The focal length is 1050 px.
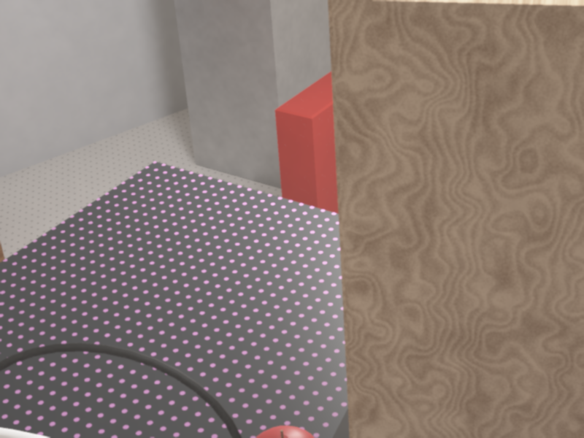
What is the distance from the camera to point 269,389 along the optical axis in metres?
1.10

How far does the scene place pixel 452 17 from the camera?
23.71 inches

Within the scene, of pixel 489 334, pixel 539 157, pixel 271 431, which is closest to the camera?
pixel 539 157

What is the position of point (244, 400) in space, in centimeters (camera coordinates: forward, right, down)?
(108.9, -5.0, 18.9)

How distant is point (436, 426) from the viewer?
2.519 ft

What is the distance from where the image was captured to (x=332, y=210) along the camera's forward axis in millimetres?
2428

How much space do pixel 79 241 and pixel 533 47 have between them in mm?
893

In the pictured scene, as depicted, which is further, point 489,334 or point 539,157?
point 489,334

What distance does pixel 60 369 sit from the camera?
115.3 centimetres

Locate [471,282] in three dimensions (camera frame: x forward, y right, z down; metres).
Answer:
(0.694, 0.119, 0.042)

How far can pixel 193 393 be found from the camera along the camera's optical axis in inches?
43.49

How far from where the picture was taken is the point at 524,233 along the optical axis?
66.4 cm

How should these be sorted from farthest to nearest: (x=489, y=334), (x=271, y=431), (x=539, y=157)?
1. (x=271, y=431)
2. (x=489, y=334)
3. (x=539, y=157)

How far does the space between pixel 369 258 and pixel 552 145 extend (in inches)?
5.79

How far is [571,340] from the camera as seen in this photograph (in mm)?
698

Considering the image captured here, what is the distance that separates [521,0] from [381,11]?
8.0 centimetres

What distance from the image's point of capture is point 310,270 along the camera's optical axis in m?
1.29

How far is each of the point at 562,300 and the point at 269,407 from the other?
0.46 metres

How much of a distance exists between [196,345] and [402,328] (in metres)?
0.49

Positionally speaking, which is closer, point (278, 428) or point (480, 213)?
point (480, 213)

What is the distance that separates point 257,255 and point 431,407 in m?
0.59

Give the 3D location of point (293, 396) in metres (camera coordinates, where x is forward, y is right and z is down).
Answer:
(1.090, 0.001, 0.184)
